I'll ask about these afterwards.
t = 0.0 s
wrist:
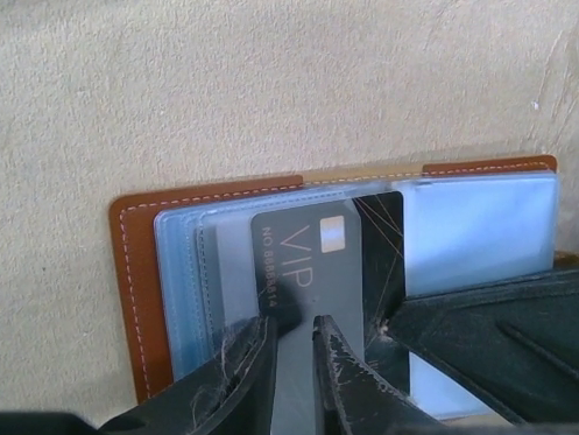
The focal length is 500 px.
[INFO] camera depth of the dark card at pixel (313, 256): 16 centimeters.
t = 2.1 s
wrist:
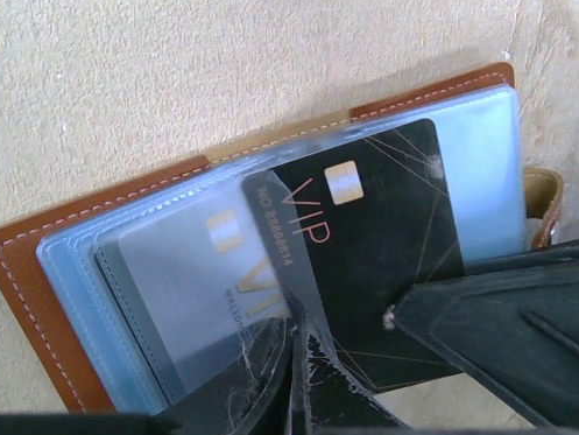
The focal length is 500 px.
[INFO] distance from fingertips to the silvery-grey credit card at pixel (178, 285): 4 centimeters.
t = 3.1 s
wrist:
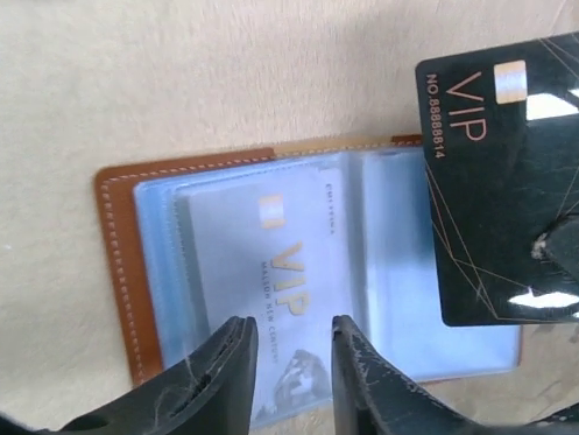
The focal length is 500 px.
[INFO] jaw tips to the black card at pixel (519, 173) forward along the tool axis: 3 centimeters.
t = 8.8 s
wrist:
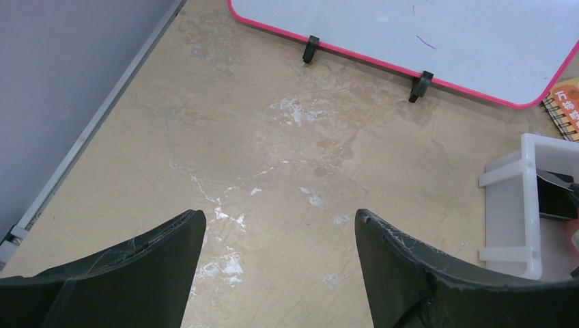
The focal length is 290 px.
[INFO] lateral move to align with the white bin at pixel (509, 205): 24 centimeters right.
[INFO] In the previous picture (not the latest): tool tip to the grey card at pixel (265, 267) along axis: 3 centimeters.
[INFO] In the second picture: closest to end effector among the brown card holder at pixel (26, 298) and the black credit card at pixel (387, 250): The black credit card.
